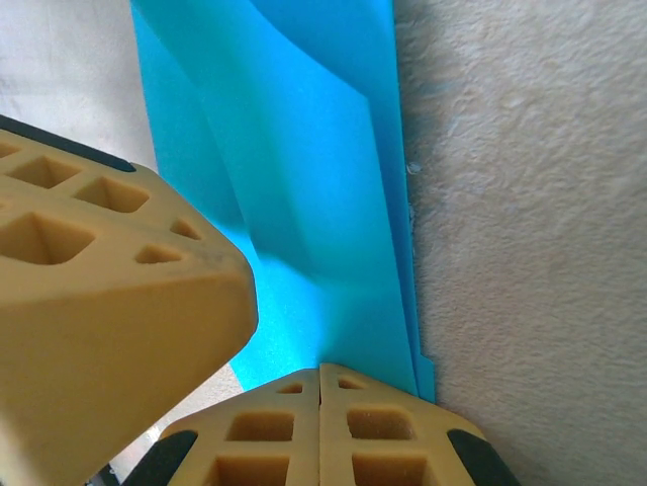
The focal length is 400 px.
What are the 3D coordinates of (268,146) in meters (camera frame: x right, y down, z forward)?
(-0.010, -0.018, 0.077)

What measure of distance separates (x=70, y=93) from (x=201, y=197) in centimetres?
11.0

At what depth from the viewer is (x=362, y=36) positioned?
0.059 meters

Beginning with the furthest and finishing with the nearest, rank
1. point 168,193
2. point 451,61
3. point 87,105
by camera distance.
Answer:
point 87,105
point 168,193
point 451,61

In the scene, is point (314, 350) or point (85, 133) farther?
point (85, 133)

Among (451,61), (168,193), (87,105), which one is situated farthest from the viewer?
(87,105)

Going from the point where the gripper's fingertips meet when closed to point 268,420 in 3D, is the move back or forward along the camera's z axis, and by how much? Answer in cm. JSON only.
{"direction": "back", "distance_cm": 2.1}

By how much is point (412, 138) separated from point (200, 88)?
0.176 ft

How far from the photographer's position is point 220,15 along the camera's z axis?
76mm

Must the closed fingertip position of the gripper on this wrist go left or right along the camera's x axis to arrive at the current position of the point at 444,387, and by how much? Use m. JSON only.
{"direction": "right", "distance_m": 0.021}

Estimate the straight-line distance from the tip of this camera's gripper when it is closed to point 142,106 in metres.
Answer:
0.100

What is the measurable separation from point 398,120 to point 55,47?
17.7 cm

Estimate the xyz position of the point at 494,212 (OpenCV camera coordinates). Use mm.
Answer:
(25, -4, 56)

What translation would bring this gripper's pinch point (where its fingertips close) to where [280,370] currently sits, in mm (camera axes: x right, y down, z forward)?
(-11, 0, 9)

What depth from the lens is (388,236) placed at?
0.213 feet

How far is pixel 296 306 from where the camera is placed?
0.088 meters

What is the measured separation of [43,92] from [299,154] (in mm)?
195

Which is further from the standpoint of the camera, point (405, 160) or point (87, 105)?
point (87, 105)

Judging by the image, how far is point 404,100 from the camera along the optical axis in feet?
0.201

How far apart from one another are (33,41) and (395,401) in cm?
22.5

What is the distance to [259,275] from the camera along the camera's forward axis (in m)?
0.098

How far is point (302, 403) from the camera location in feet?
0.238

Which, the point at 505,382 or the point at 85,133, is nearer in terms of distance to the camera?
the point at 505,382

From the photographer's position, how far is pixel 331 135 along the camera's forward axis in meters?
0.065

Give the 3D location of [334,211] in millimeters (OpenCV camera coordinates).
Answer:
(2, -5, 70)

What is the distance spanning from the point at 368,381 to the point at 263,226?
0.040m

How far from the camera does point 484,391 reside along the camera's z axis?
0.213 ft
